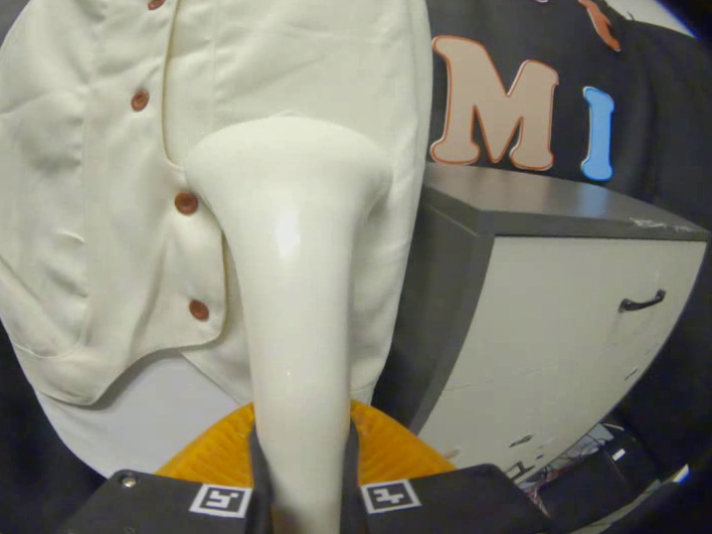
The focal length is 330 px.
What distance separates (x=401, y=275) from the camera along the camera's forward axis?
0.690 ft

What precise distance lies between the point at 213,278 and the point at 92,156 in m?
0.13

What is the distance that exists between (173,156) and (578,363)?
431 mm

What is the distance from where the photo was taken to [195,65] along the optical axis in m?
0.14

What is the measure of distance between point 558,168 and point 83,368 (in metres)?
0.92

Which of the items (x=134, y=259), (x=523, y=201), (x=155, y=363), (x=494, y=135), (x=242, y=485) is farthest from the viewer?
(x=494, y=135)

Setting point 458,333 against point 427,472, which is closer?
point 427,472

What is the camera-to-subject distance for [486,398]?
272mm

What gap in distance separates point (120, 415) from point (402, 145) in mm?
335

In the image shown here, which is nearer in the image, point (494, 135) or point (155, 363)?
point (155, 363)

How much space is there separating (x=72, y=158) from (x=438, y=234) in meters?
0.26

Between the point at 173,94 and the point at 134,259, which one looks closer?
the point at 173,94

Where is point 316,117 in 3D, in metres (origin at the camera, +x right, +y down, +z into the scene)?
(-0.020, -0.098, 0.169)

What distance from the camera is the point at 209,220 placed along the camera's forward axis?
0.564 feet

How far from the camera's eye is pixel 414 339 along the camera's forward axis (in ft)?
0.81

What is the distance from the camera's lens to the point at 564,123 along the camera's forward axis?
585 mm

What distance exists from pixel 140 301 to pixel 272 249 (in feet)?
0.43

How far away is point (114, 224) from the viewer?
0.17 meters

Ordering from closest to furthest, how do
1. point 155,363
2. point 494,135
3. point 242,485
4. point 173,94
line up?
point 242,485, point 173,94, point 155,363, point 494,135

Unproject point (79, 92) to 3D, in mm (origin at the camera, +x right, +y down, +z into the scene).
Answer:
(-179, -139, 130)

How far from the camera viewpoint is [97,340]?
0.604 ft

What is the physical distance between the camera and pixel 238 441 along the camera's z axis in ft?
0.31

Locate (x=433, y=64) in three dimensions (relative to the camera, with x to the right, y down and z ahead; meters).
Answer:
(0.154, -0.406, 0.468)
